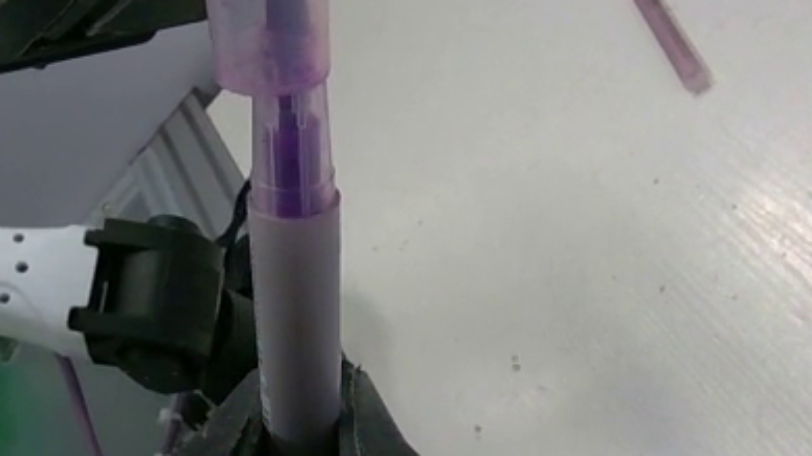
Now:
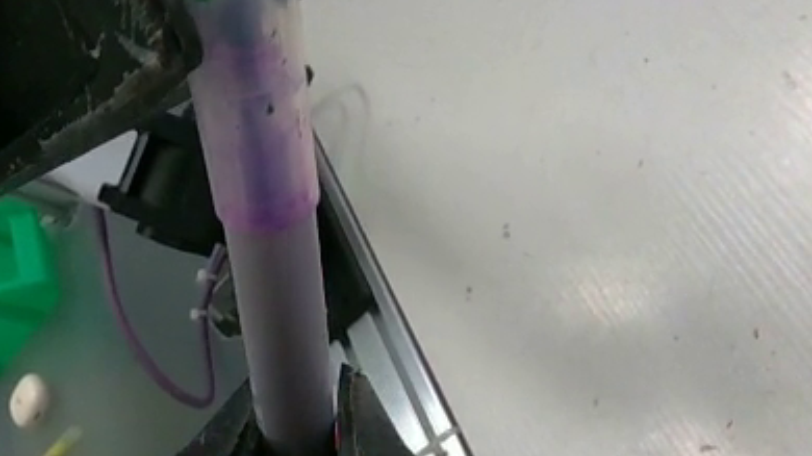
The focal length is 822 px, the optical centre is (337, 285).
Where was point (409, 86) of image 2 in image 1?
[393, 209]
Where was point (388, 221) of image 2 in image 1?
[378, 353]
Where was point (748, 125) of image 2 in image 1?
[778, 247]
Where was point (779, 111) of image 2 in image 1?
[811, 231]
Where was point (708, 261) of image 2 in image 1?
[752, 392]
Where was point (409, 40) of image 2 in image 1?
[391, 162]
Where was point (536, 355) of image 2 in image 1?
out of view
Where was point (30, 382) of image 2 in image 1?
out of view
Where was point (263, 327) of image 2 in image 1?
moved
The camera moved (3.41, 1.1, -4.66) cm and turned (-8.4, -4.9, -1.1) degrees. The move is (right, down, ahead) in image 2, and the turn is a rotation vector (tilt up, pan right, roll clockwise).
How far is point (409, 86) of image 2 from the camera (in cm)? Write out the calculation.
Match in image 1: (393, 209)
Lens distortion: small
Without the rotation = (393, 209) rotated by (8.4, 4.9, 1.1) degrees = (469, 85)
Parallax in x = 469 - 409 = 60 px
Pixels from centre = 469 - 337 = 132 px
Depth = (focal length * move right - pixels from centre * move ahead) / parallax = (822 * 3.41 - 132 * (-4.66)) / 60 = (2803.02 - (-615.12)) / 60 = 3418.14 / 60 = 57.0 cm
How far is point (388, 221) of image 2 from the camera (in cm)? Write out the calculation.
Match in image 1: (378, 353)
Lens distortion: small
Without the rotation = (378, 353) rotated by (8.4, 4.9, 1.1) degrees = (449, 234)
Parallax in x = 449 - 388 = 61 px
Pixels from centre = 449 - 337 = 112 px
Depth = (focal length * move right - pixels from centre * move ahead) / parallax = (822 * 3.41 - 112 * (-4.66)) / 61 = (2803.02 - (-521.92)) / 61 = 3324.94 / 61 = 54.5 cm
